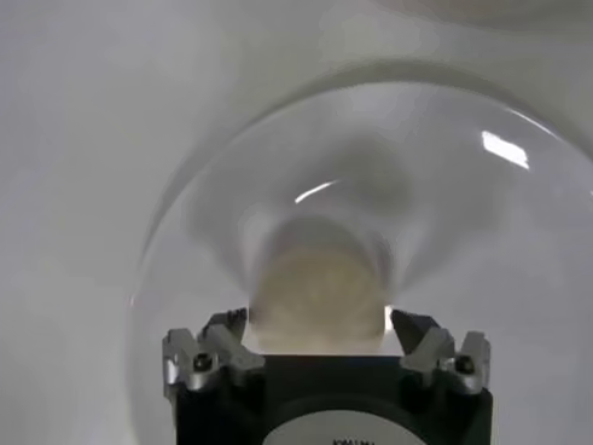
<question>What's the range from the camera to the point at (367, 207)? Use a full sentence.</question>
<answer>The z-distance from the camera to the point at (367, 207) is 23.8 cm.</answer>
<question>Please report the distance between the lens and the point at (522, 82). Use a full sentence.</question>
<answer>Measured from the camera, the point at (522, 82) is 24.6 cm away.</answer>
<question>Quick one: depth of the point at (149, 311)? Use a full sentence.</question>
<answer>From where the picture was taken, the point at (149, 311) is about 22.7 cm away.</answer>
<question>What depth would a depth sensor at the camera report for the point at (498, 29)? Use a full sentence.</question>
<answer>The point at (498, 29) appears at a camera distance of 24.6 cm.</answer>
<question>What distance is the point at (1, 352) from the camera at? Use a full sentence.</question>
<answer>The camera's distance to the point at (1, 352) comes out to 25.4 cm.</answer>
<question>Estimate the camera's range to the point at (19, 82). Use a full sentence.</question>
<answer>The estimated depth of the point at (19, 82) from the camera is 25.3 cm.</answer>
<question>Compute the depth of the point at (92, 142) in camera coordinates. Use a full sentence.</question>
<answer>The point at (92, 142) is at a depth of 25.3 cm.</answer>
